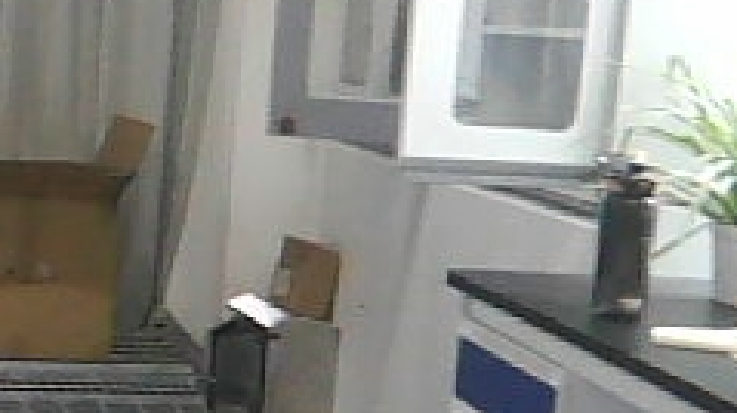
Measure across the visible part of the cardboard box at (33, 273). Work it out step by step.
True span ≈ 51.0 cm
Edge pixels: (33, 161), (33, 355)
Span in the image = 355 − 161 = 194 px
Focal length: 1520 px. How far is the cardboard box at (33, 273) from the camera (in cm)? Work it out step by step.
Distance = focal length × true span ÷ span in the image = 1520 × 51.0 ÷ 194 = 399.6 cm
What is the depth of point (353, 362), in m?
4.027
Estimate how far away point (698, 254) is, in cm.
250.3
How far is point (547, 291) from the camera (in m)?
2.394
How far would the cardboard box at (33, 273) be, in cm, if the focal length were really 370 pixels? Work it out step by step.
Distance = focal length × true span ÷ span in the image = 370 × 51.0 ÷ 194 = 97.3 cm
